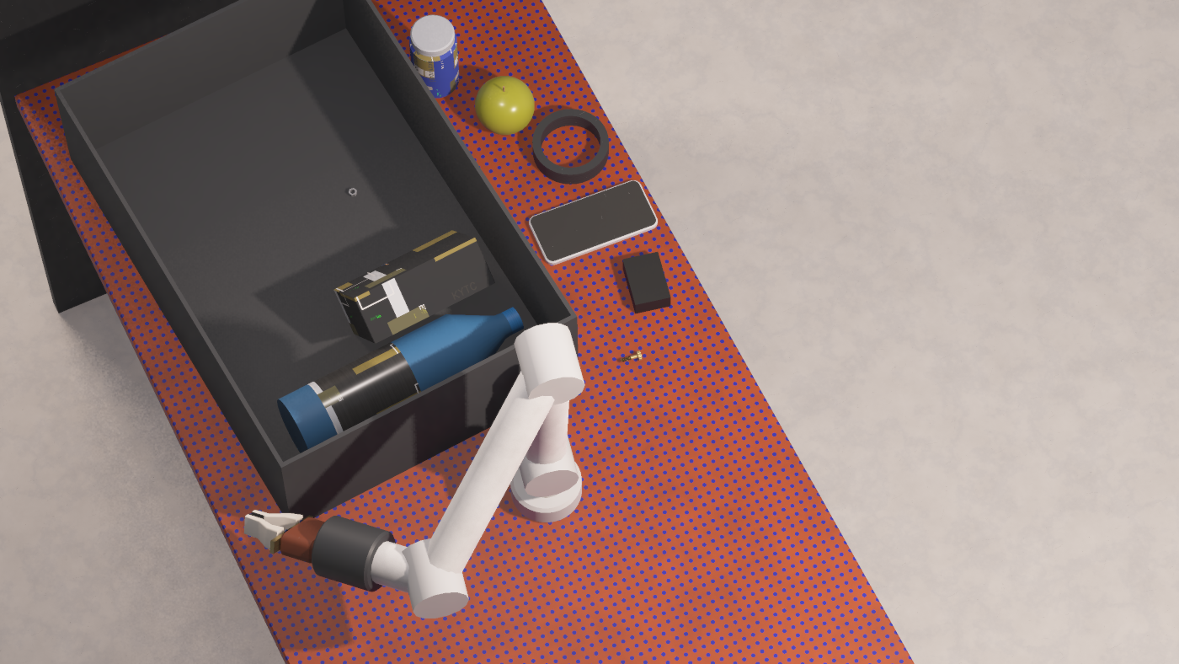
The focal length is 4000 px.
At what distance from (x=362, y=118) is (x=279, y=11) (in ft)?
0.576

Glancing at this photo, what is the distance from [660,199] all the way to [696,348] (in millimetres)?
876

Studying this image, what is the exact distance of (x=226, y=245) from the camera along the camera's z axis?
5024 millimetres

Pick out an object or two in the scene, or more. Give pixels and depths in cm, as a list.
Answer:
- bottle [392, 374]: 484.0 cm
- phone [593, 222]: 503.0 cm

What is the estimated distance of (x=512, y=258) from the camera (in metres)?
4.925

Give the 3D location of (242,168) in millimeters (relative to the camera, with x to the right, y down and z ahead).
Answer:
(-439, -208, 5077)

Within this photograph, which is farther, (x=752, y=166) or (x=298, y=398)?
(x=752, y=166)

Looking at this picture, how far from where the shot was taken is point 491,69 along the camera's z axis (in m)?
5.146

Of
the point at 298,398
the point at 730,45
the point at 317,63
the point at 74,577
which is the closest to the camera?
the point at 298,398

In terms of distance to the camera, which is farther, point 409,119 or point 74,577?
point 74,577

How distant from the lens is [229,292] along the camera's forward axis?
499.3 centimetres

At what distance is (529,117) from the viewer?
16.623ft

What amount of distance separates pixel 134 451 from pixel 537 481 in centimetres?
104.4

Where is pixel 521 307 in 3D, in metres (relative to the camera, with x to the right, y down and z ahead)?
(-0.084, -0.030, 4.980)

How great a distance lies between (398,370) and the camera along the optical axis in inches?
190.65

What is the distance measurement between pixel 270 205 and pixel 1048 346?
1243 mm

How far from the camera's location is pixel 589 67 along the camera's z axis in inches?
232.66

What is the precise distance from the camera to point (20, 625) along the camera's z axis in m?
5.496
